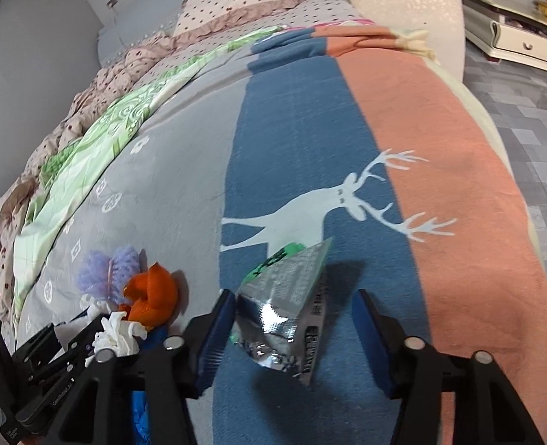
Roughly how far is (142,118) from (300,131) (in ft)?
1.326

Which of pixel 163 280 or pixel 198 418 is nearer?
pixel 198 418

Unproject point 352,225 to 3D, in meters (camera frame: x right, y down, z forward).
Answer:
(0.047, 0.002, 0.146)

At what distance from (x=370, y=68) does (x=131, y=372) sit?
0.319m

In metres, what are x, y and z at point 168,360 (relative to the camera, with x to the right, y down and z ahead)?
(-0.034, 0.043, 0.065)

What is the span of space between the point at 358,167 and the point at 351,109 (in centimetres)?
7.4

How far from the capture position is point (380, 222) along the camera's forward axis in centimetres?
14.0

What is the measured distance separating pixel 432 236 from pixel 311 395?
11.2 centimetres

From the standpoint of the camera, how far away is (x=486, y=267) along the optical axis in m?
0.103

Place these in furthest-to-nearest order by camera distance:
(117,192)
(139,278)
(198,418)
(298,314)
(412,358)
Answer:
(117,192), (139,278), (198,418), (298,314), (412,358)

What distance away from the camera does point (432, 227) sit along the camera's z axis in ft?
0.414

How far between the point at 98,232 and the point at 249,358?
11.86 inches

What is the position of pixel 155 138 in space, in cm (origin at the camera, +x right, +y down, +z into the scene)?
(-20.0, -14.2, 37.1)

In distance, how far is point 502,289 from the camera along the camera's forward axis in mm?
93

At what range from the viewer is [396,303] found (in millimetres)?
114

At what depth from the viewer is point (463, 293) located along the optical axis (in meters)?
0.102

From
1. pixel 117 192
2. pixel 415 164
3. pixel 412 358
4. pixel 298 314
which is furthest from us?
pixel 117 192

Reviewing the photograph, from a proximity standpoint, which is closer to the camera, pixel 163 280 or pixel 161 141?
pixel 163 280

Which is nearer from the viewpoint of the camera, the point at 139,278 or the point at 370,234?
the point at 370,234

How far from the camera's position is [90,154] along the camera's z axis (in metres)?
0.493

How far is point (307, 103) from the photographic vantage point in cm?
23.3

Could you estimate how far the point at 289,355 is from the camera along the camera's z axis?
0.105 m

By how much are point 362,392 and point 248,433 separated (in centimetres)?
7.0
